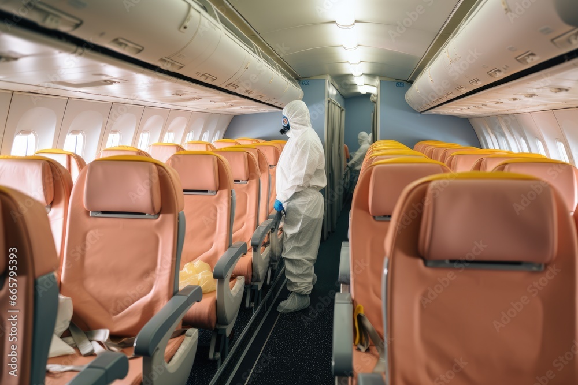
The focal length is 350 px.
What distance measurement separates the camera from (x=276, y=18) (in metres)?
4.38

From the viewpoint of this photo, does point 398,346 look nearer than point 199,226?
Yes

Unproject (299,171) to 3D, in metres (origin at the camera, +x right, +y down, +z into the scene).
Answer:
(0.11, -0.23, 3.76)

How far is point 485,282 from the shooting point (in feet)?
4.61

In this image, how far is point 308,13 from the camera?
4270 millimetres

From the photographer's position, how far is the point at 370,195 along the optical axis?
79.5 inches

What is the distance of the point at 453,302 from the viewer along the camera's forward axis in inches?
56.0

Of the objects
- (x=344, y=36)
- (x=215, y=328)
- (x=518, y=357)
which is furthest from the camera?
(x=344, y=36)

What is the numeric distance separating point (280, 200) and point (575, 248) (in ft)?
9.44

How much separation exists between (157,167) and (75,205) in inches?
23.0

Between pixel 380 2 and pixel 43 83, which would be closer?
pixel 43 83

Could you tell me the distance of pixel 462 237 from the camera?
4.27ft

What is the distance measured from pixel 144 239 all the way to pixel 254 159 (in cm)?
186

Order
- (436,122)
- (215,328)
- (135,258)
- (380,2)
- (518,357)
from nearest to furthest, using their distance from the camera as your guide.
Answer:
(518,357) → (135,258) → (215,328) → (380,2) → (436,122)

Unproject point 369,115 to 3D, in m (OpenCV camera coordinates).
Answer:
(3.71, -3.59, 16.28)

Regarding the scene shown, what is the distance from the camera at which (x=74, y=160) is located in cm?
356

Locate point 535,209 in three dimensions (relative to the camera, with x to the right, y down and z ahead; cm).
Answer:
(87, 6, 125)

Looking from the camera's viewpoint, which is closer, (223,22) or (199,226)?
(199,226)

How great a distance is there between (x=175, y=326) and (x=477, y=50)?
3048mm

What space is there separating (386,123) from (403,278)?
27.1ft

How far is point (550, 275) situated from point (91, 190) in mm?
2250

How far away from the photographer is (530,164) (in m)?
2.41

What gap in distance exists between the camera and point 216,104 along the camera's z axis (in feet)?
20.7
